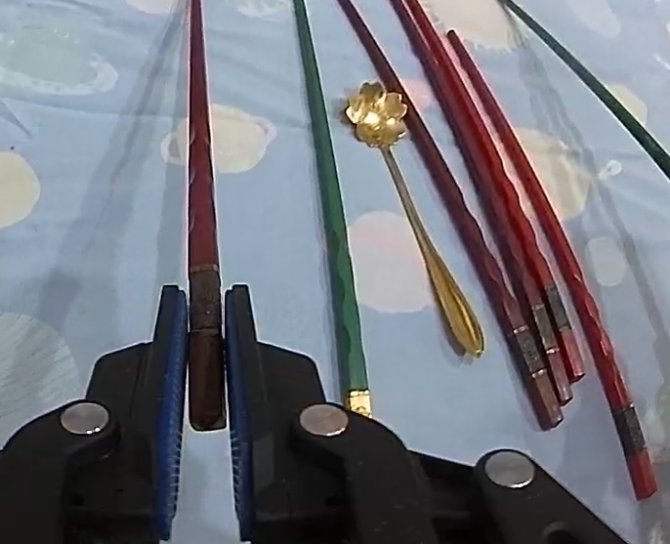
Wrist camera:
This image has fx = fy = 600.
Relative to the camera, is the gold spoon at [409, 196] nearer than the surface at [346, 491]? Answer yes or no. no
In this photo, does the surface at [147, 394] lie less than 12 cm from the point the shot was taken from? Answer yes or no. yes
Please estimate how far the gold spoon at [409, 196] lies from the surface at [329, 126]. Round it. roughly 4 cm
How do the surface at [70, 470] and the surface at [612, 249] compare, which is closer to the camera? the surface at [70, 470]
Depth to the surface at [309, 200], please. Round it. roughly 23 cm
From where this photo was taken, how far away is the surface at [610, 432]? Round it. roughly 22 cm
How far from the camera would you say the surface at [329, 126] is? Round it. roughly 24 cm
